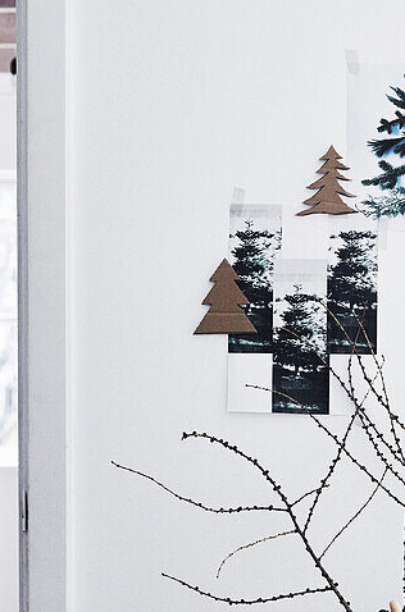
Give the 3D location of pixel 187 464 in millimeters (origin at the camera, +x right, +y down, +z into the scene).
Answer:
(-21, 231, 1826)

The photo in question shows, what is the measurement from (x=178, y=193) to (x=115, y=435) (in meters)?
0.37

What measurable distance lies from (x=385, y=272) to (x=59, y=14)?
60 centimetres

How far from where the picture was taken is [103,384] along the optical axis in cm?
184

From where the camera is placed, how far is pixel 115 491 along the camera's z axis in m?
1.83

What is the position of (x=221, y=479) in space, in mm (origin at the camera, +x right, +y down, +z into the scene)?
(27, 253, 1820)

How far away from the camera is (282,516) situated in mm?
1809

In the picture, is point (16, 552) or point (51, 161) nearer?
point (51, 161)

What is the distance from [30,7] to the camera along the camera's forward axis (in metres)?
1.86

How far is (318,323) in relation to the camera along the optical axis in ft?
5.94

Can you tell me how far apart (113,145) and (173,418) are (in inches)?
16.1

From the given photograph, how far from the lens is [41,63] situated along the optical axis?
185 centimetres

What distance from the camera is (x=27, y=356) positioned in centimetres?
185

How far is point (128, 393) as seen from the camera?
1838 mm

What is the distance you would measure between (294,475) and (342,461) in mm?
74

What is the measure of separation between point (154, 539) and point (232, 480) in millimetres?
144

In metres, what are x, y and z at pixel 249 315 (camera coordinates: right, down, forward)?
(0.07, 0.01, 1.82)

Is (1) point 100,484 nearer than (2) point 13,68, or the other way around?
(1) point 100,484

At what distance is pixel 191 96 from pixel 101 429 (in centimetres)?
50

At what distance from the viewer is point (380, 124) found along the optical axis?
1810 millimetres

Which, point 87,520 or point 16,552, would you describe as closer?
point 87,520
